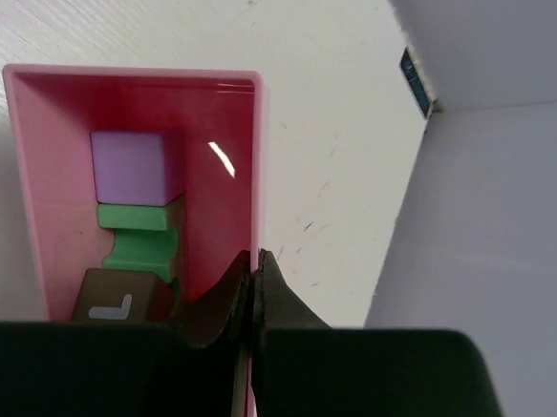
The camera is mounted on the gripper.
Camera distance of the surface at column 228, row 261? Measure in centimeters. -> 19 cm
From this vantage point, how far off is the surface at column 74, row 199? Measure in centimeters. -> 14 cm
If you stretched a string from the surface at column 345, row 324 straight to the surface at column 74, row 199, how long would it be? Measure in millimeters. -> 347 mm
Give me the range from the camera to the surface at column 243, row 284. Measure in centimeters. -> 11 cm
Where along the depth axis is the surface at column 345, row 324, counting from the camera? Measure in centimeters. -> 42 cm
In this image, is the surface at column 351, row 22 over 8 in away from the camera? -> yep
